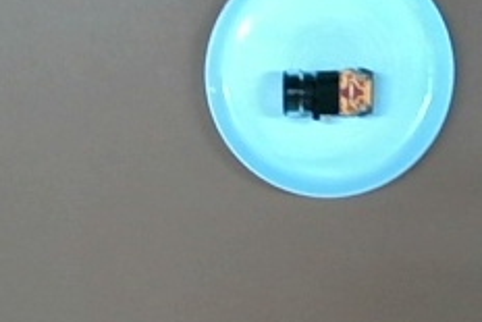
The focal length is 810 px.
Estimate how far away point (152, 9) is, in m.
0.619
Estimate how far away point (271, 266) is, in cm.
64.9
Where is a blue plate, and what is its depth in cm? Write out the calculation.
Location: (320, 9)
Edge pixels: (206, 72), (453, 72)
Span in the image = 453 - 206 = 247 px
Actual span: about 18.6 cm
Depth = focal length * actual span / span in the image = 810 * 18.6 / 247 = 61.0 cm
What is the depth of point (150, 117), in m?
0.633
